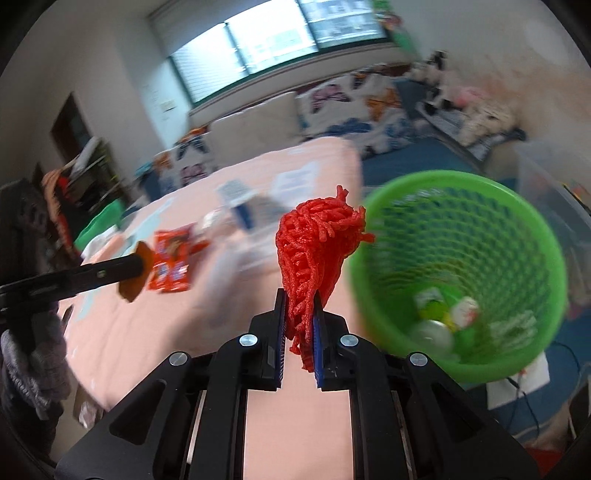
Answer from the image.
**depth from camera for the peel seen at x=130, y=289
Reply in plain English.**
The camera sees the peel seen at x=130, y=289 at a depth of 0.152 m.

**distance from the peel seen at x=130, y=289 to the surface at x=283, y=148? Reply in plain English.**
The Euclidean distance from the peel seen at x=130, y=289 to the surface at x=283, y=148 measures 1.159 m.

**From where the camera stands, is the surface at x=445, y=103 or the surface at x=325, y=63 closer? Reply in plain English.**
Of the surface at x=445, y=103 and the surface at x=325, y=63, the camera is closer to the surface at x=445, y=103.

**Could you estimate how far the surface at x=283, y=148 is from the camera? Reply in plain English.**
The distance between the lens and the surface at x=283, y=148 is 1.178 m.

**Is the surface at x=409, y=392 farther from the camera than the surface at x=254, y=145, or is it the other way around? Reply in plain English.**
In terms of distance to the camera, between the surface at x=409, y=392 and the surface at x=254, y=145 the larger belongs to the surface at x=254, y=145.

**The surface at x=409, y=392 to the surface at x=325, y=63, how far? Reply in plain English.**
The direct distance between the surface at x=409, y=392 and the surface at x=325, y=63 works out to 2.098 m.

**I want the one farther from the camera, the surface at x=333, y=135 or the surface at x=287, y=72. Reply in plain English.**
Ranking the surface at x=333, y=135 and the surface at x=287, y=72 by depth, the farther comes out as the surface at x=287, y=72.

